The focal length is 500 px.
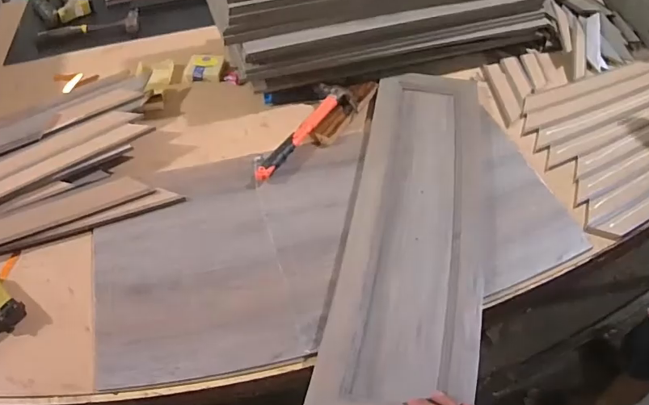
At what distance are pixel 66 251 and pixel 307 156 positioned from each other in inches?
16.24

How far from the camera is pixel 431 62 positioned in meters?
0.949

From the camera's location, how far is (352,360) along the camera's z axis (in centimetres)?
59.0

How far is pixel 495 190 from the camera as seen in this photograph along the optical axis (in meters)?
0.775

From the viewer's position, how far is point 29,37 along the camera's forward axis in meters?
1.032

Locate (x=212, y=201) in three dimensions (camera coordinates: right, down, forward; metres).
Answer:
(-0.169, 0.001, 0.749)

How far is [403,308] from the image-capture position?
64.0cm

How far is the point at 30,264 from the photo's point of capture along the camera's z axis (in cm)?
65.1

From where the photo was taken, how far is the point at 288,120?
899 millimetres

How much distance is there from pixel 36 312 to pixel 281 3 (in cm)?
61.5

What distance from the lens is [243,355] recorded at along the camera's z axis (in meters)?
0.601

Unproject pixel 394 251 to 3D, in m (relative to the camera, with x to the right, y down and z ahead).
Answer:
(0.098, 0.071, 0.696)

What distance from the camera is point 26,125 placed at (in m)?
0.762

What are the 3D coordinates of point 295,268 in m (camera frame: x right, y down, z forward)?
(-0.038, 0.092, 0.692)

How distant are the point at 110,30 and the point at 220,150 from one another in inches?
19.90
